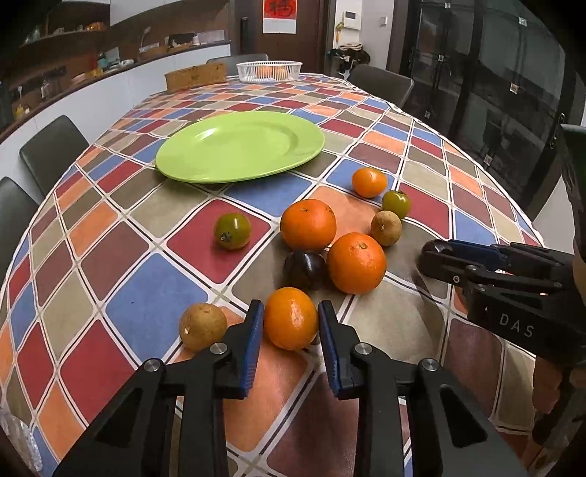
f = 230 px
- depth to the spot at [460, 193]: 0.24 metres
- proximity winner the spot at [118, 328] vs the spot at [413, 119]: the spot at [118, 328]
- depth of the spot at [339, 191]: 0.22 metres
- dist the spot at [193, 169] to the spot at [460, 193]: 0.35 metres
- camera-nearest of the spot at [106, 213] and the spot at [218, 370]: the spot at [218, 370]
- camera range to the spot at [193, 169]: 0.22 metres
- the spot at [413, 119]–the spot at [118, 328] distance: 0.68 metres
